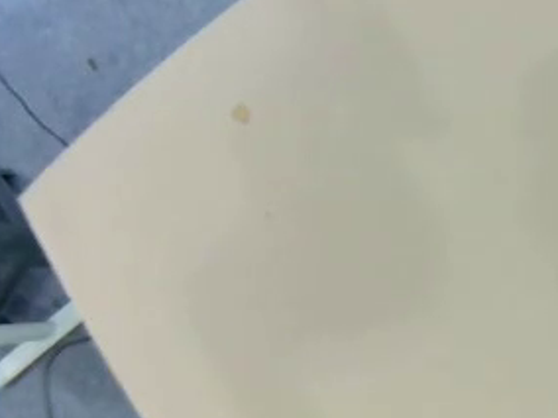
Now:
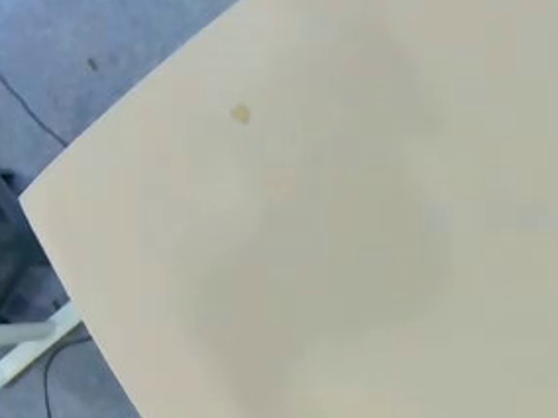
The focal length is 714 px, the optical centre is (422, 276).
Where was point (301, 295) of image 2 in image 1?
[301, 295]
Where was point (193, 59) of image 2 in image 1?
[193, 60]
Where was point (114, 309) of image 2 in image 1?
[114, 309]
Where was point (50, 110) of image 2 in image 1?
[50, 111]
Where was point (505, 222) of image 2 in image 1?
[505, 222]
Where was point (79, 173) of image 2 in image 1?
[79, 174]
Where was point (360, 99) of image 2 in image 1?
[360, 99]
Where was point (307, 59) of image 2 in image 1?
[307, 60]
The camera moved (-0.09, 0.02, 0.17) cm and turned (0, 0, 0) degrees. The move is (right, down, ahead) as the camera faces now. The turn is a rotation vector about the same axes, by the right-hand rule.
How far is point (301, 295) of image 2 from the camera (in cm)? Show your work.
Same point in image 1: (301, 295)
Lens distortion: small
Corrected for the turn = (301, 295) rotated by (0, 0, 0) degrees = (301, 295)
Shift in x = 301 − 301 = 0 px, too small to triangulate
Depth by eye ≈ 64.8 cm
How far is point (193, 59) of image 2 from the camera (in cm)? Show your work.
Same point in image 1: (193, 60)
Lens distortion: too large to triangulate
Depth by eye ≈ 67.1 cm
